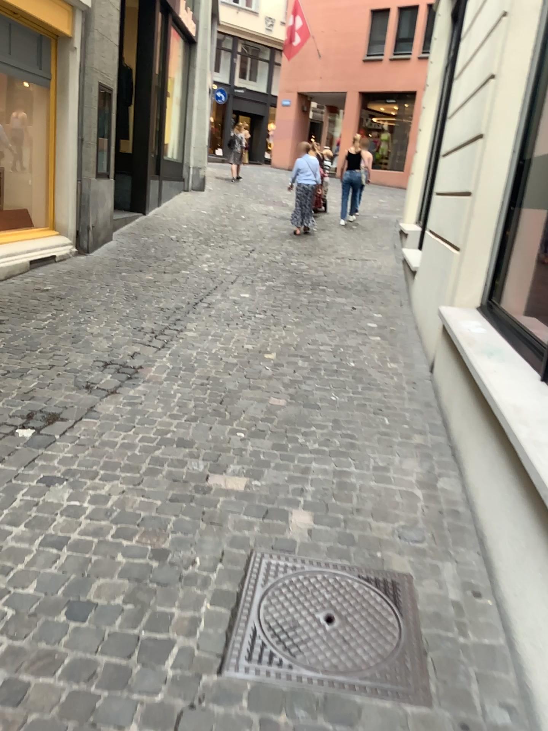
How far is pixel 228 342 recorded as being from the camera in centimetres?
473

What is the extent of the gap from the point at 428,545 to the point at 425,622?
45cm

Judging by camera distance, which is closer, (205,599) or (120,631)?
(120,631)

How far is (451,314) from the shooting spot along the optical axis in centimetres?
389

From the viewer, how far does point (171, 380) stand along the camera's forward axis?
3898 millimetres

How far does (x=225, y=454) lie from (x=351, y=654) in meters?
1.33

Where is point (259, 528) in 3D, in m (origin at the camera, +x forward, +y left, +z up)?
(2.40, 0.05, -0.67)

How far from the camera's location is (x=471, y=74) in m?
4.36

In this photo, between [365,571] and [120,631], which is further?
[365,571]

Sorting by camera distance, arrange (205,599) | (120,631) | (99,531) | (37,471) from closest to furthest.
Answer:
(120,631) → (205,599) → (99,531) → (37,471)

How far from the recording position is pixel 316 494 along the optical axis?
2703mm

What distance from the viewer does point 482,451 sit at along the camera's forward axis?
2506mm

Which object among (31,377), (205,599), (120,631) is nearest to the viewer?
(120,631)

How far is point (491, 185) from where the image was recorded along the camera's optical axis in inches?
159

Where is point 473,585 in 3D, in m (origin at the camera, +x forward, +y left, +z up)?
(2.18, -0.72, -0.82)

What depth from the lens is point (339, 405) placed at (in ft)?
12.2

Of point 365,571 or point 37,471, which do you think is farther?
point 37,471

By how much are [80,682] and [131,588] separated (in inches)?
15.4

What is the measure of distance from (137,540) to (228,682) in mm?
727

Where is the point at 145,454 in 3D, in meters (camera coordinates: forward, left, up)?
(2.93, 0.61, -0.47)

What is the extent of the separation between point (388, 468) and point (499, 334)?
1.14m

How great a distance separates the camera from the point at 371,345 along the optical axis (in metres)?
4.93

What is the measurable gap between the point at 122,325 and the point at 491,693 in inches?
154
